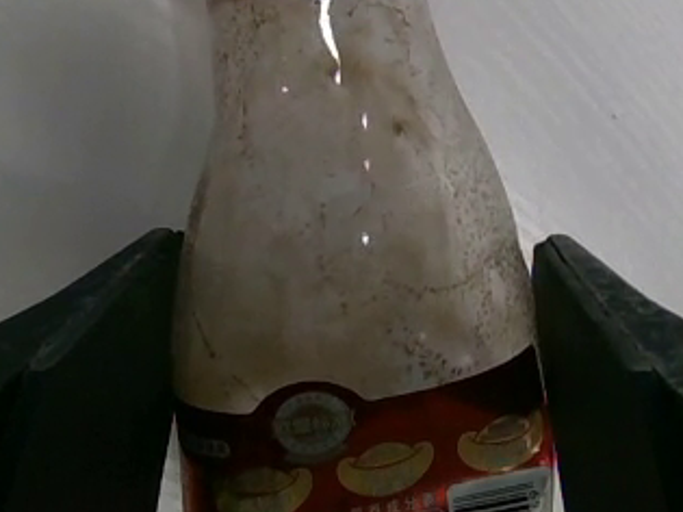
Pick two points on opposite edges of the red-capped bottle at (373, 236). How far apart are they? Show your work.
Physical size ≈ 5.2 cm
Edge pixels: (185, 240), (516, 234)
Size in the image = √((516 - 185)² + (240 - 234)²) = 331 px
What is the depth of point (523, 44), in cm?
18.3
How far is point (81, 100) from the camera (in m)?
0.15
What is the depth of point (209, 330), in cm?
12.4
